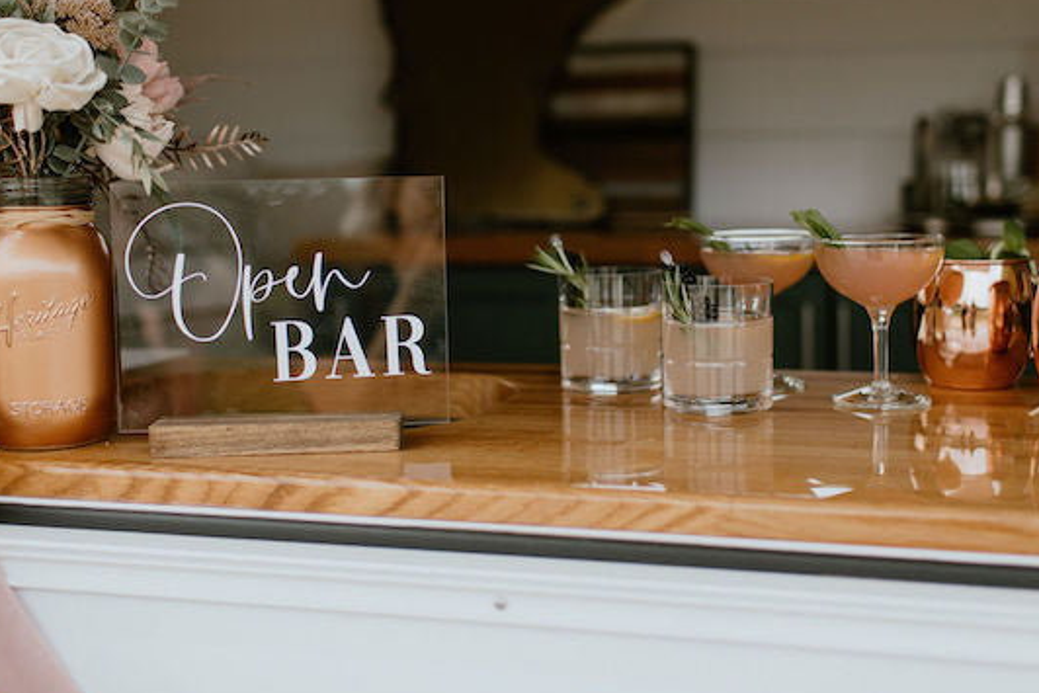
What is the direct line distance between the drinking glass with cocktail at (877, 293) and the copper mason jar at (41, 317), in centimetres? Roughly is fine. 61 centimetres
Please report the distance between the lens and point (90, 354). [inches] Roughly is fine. 46 inches
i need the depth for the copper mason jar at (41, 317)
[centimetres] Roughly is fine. 115 centimetres
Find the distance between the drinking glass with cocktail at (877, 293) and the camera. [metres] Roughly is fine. 1.28 metres
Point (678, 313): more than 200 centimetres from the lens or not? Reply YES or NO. NO
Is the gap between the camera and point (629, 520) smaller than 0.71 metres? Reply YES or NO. NO
